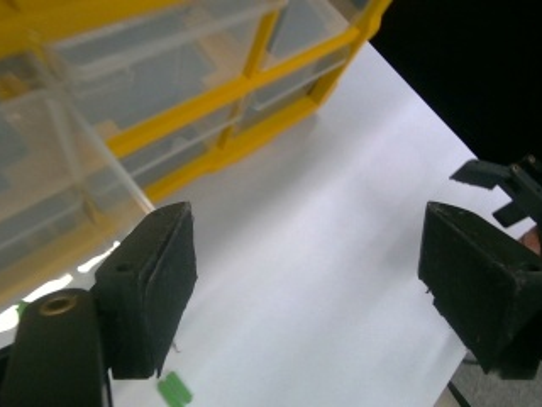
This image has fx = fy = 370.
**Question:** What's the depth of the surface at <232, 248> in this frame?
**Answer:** 325 millimeters.

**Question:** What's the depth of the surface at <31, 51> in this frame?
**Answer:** 115 millimeters.

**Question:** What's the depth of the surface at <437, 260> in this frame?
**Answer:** 92 millimeters.

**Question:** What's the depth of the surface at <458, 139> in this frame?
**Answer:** 468 millimeters.

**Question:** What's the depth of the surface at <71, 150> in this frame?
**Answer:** 158 millimeters.

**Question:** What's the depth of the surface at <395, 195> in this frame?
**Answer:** 402 millimeters.

